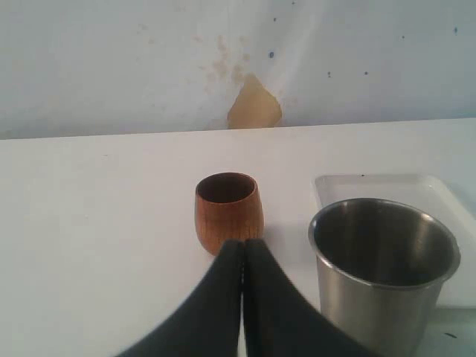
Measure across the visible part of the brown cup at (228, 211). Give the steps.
True span ≈ 6.9 cm
Endpoints: (195, 218), (260, 205)
Apparent span = sqrt((260 - 195)^2 + (218 - 205)^2) = 66 px
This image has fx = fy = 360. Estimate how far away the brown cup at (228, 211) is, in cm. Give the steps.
Depth = focal length * true span / apparent span = 360 * 6.9 / 66 = 37.6 cm
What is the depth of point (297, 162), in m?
0.587
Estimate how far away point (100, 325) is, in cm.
34.4
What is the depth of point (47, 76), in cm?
67.3
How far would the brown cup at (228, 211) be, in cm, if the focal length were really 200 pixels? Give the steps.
Depth = focal length * true span / apparent span = 200 * 6.9 / 66 = 20.9 cm
